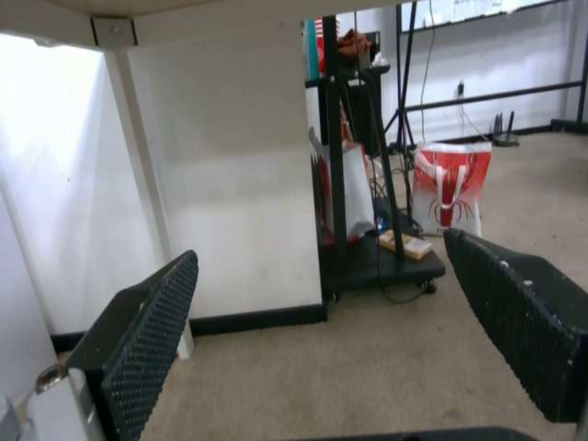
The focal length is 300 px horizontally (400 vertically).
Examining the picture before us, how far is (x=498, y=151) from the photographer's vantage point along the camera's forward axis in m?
2.47

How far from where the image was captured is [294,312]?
0.97 m

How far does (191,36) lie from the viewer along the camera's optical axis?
0.66 m

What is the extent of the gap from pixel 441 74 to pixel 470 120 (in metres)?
0.43

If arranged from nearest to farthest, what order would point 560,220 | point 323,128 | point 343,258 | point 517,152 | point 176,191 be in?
1. point 176,191
2. point 343,258
3. point 323,128
4. point 560,220
5. point 517,152

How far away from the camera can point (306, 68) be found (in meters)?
0.94

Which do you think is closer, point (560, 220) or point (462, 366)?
point (462, 366)

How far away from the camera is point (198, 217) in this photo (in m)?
0.89

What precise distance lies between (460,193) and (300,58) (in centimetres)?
86.2

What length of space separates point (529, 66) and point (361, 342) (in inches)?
116.28

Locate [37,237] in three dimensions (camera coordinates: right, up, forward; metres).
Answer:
(-0.798, -0.027, 0.911)

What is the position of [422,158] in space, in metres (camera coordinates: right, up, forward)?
(0.564, 0.222, 1.310)

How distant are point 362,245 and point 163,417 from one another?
801 millimetres

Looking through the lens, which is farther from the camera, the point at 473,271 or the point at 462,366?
the point at 462,366

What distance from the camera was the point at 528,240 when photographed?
1.24 metres

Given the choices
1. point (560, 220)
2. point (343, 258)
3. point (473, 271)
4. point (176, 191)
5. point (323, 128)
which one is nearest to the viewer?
point (473, 271)

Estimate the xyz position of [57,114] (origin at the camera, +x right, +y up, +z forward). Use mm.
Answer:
(-657, 234, 815)

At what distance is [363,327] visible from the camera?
3.055 feet

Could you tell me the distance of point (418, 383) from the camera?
73.8 centimetres

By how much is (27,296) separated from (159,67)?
2.110 feet

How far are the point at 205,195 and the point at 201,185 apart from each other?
0.084ft

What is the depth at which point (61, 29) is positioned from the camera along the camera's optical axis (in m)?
0.52

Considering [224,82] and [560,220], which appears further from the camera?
[560,220]
